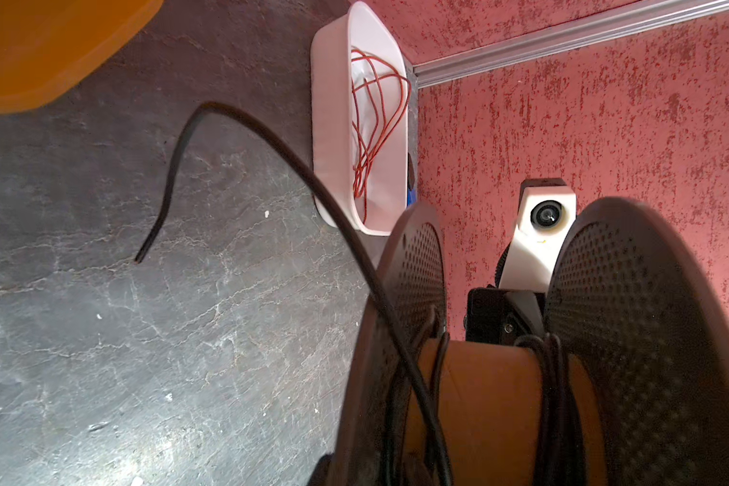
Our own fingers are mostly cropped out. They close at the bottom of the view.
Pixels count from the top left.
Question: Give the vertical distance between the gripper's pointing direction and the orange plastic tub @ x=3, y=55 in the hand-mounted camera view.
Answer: Up by 11.2 cm.

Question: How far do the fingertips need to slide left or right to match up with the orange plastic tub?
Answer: Left by 18.4 cm.

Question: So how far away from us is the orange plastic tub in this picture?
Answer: 16.5 cm.

